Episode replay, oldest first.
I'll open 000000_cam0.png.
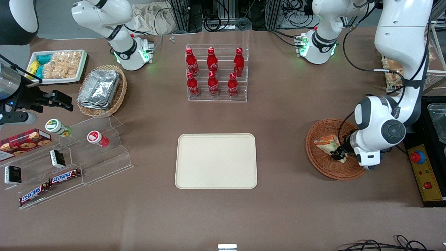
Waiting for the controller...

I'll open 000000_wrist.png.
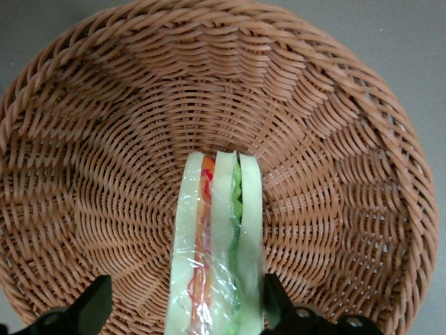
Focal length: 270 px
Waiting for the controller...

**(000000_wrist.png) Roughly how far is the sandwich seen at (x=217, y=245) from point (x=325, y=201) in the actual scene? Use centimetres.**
9.4

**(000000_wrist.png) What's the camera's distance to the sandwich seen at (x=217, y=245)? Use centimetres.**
14.6

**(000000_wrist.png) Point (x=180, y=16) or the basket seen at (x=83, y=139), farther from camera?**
basket seen at (x=83, y=139)

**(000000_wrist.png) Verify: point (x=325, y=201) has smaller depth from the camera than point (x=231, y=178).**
Nope.

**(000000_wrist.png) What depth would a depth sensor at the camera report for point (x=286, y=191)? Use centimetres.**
19.7

